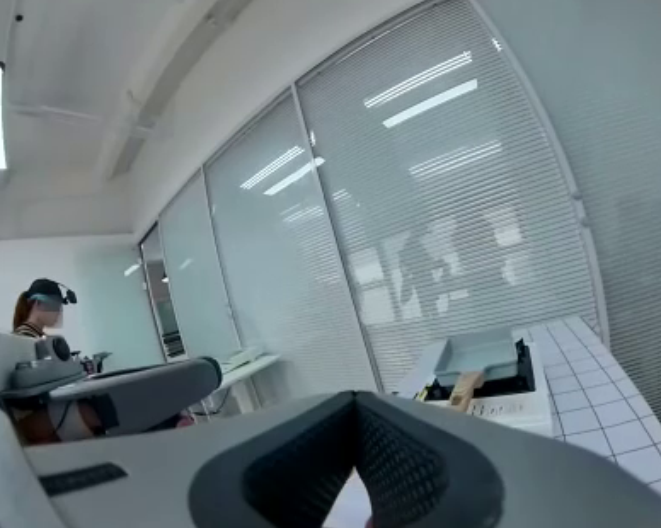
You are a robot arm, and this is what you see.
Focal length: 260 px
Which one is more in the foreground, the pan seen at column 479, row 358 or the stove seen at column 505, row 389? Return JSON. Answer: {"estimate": "stove"}
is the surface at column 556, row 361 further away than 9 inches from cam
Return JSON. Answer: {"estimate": true}
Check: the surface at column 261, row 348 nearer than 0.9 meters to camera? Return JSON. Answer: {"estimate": false}
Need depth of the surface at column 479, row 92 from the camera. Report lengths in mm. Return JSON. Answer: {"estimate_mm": 830}
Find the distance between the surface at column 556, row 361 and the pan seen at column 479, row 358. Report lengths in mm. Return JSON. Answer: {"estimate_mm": 243}
